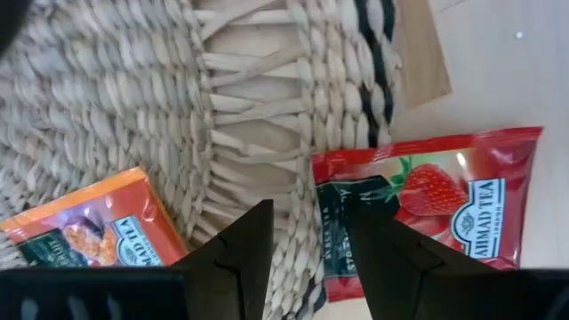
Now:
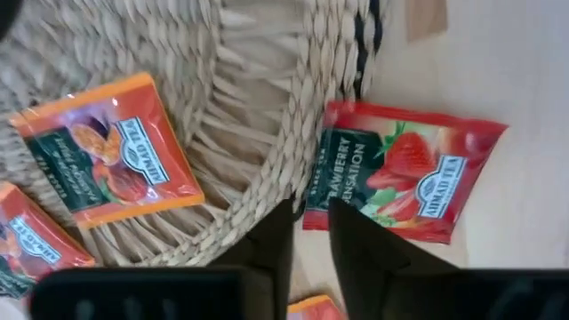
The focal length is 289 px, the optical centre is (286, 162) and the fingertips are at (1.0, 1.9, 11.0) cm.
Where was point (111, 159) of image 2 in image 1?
[107, 260]
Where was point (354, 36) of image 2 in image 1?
[361, 108]
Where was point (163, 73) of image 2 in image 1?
[156, 165]
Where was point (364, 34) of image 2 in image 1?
[372, 105]
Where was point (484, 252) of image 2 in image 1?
out of view
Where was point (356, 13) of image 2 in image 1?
[360, 86]
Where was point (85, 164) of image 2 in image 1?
[80, 265]
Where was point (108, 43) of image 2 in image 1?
[98, 140]
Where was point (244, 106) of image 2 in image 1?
[247, 191]
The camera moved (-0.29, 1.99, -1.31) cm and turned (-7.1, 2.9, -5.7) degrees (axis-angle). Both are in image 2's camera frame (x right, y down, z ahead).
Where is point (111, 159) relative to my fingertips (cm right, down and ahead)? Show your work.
Match in image 1: (107, 260)
Lens distortion: small
Without the rotation = (107, 260) rotated by (7.1, -2.9, 5.7) degrees = (85, 205)
Disparity in y = 205 - 159 = 46 px
Pixels from centre = 205 - 162 = 43 px
Depth = (focal length × move down - pixels from centre × move ahead) / disparity = (289 × 1.99 - 43 × (-1.31)) / 46 = (575.11 - (-56.33)) / 46 = 631.44 / 46 = 13.7 cm
Right of the camera = (x - centre x) × depth / focal length = (111 - 286) × 13.7 / 289 = -8.3 cm
Down from the camera = (y - centre y) × depth / focal length = (159 - 162) × 13.7 / 289 = -0.1 cm
Offset = (right, down, depth) - fingertips = (-8.3, -0.1, 13.7) - (1.0, 1.9, 11.0) = (-9.3, -2.0, 2.7) cm
Between the fingers? no
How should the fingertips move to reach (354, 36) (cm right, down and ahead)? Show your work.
Match in image 1: (361, 108)
Lens distortion: small
Without the rotation = (361, 108) rotated by (7.1, -2.9, 5.7) degrees = (354, 78)
Disparity in y = 78 - 36 = 42 px
Pixels from centre = 78 - 162 = -84 px
Depth = (focal length × move down - pixels from centre × move ahead) / disparity = (289 × 1.99 - (-84) × (-1.31)) / 42 = (575.11 - 110.04) / 42 = 465.07 / 42 = 11.1 cm
Right of the camera = (x - centre x) × depth / focal length = (354 - 286) × 11.1 / 289 = 2.6 cm
Down from the camera = (y - centre y) × depth / focal length = (36 - 162) × 11.1 / 289 = -4.8 cm
Offset = (right, down, depth) - fingertips = (2.6, -4.8, 11.1) - (1.0, 1.9, 11.0) = (1.6, -6.7, 0.1) cm
Between the fingers? no
